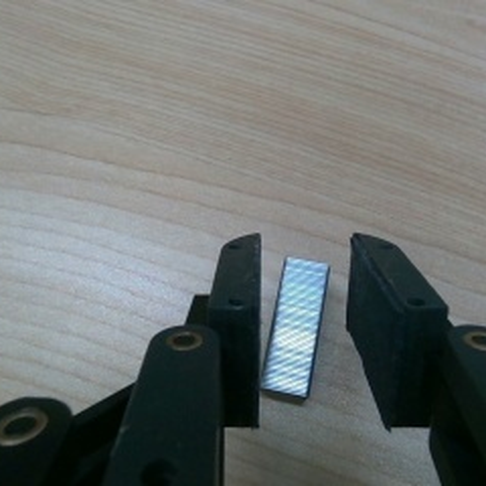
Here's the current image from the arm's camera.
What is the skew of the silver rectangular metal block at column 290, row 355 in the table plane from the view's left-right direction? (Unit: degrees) 77
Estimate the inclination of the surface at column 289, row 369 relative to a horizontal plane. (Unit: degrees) 1
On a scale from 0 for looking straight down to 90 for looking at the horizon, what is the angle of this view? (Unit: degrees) 24
